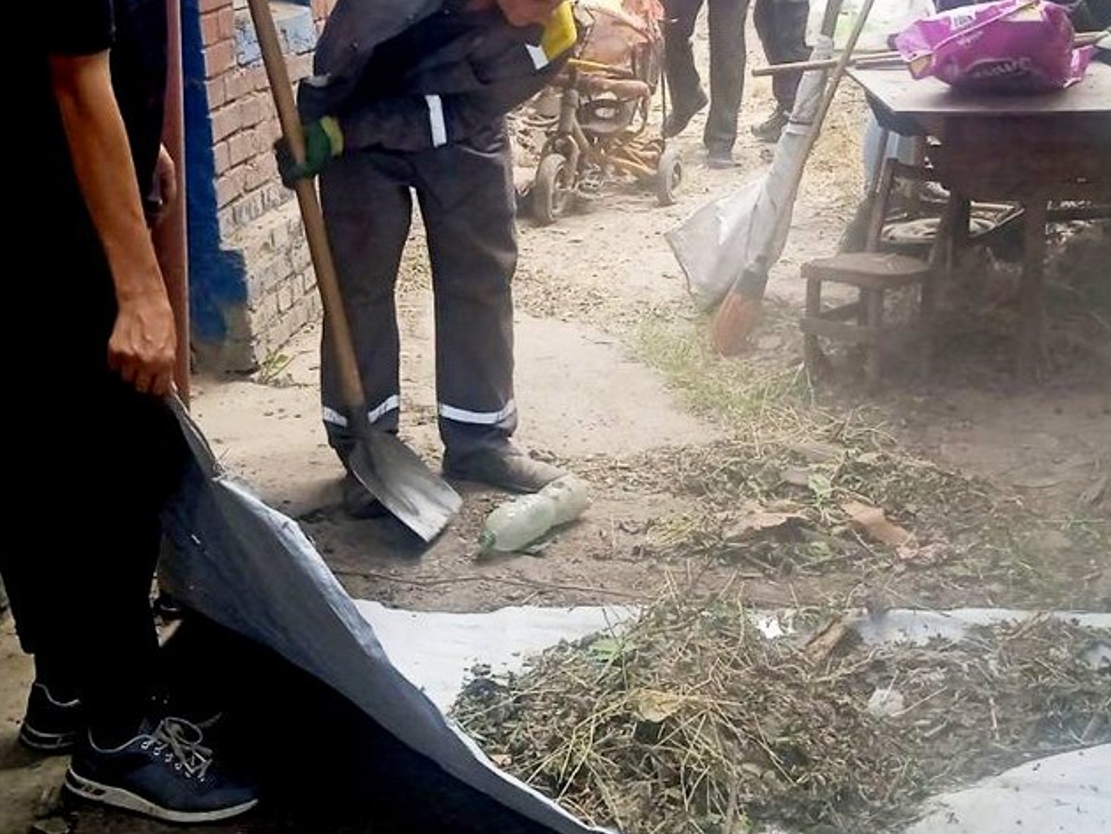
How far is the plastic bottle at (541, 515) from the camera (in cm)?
366.2
